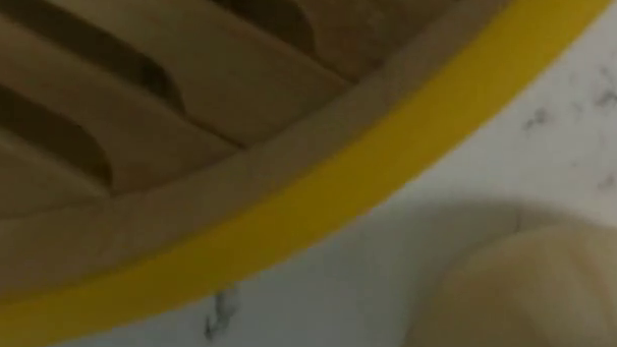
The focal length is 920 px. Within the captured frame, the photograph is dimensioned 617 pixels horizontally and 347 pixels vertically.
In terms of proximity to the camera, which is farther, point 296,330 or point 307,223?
point 296,330

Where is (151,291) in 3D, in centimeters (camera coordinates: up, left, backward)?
(-1.2, 1.6, -9.0)

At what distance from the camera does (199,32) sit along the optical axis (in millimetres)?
121

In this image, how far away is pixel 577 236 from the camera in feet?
0.445

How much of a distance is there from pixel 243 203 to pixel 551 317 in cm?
5.6

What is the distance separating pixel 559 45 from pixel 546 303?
2.14 inches

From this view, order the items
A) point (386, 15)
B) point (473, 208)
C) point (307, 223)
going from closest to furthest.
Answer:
point (307, 223) → point (386, 15) → point (473, 208)

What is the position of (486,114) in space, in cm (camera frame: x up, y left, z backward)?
(0.5, -1.6, -8.4)

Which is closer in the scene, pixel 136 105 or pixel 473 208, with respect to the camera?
pixel 136 105

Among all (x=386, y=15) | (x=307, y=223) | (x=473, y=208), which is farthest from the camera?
(x=473, y=208)

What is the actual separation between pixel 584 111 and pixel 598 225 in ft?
0.062

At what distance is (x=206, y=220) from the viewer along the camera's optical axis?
0.305ft

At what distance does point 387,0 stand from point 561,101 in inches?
1.78

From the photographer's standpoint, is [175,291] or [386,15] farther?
[386,15]

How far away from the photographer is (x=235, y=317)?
165 millimetres

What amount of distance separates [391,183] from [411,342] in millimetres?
60

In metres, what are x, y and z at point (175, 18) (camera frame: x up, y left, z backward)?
(0.020, 0.017, -0.121)

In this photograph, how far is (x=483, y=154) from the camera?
0.153m

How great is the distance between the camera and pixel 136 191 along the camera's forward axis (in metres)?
0.125

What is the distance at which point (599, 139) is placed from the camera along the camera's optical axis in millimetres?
150

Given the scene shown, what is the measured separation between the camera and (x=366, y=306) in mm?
162

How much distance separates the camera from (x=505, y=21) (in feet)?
0.271
